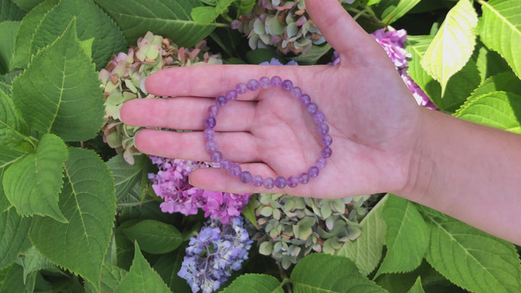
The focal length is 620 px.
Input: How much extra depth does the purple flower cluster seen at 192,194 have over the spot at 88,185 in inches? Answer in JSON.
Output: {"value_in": 2.4}
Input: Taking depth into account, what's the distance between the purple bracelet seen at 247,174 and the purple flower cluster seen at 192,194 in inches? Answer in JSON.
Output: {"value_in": 1.8}
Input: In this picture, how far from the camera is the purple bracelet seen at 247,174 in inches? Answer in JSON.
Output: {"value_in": 15.9}
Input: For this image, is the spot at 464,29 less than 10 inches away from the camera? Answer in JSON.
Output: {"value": false}
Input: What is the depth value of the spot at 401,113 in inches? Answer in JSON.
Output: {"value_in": 15.3}
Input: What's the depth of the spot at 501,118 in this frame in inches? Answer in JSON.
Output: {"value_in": 17.1}
